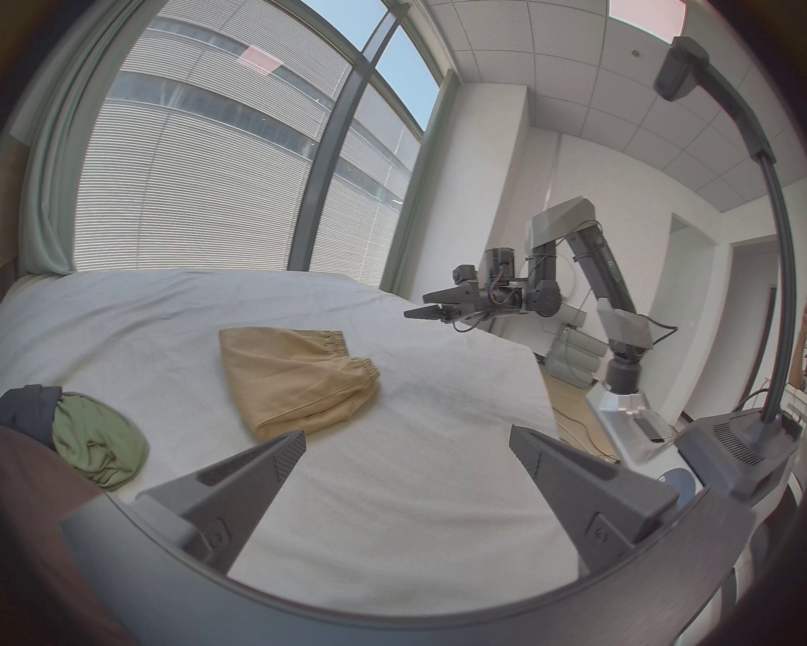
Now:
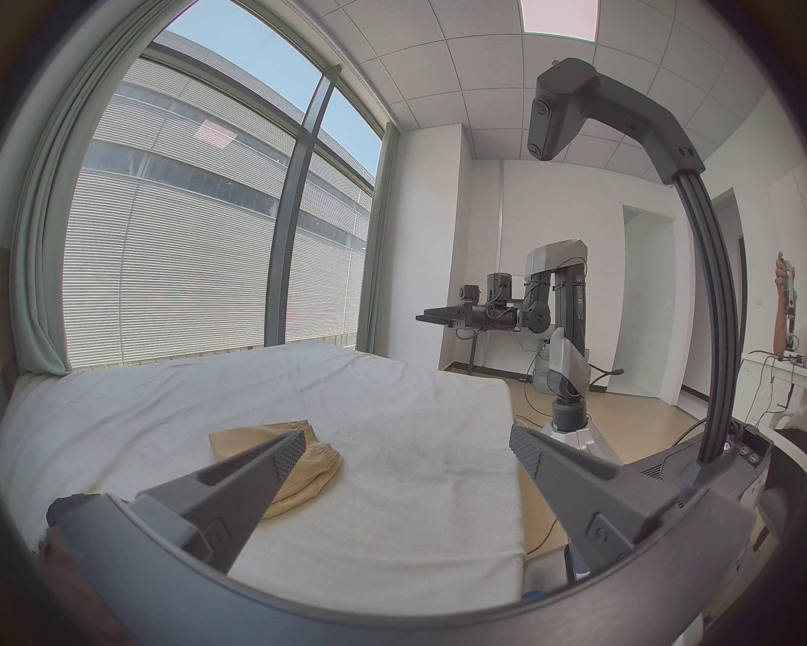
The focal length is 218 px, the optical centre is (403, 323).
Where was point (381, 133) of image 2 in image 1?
[439, 79]
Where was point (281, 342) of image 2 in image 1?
[306, 272]
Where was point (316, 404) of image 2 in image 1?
[345, 325]
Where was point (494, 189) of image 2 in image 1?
[547, 162]
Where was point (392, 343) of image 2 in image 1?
[415, 300]
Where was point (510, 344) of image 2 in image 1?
[529, 324]
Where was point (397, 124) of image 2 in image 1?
[459, 73]
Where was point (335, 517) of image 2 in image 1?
[373, 446]
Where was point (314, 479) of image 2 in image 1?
[348, 396]
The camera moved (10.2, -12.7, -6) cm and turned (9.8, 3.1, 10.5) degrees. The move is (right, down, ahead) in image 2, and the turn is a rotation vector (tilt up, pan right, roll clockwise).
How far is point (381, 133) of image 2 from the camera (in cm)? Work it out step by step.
In image 1: (439, 79)
Lens distortion: too large to triangulate
Estimated depth ~ 220.6 cm
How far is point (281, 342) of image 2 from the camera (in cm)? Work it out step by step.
In image 1: (306, 272)
Lens distortion: too large to triangulate
Estimated depth ~ 145.3 cm
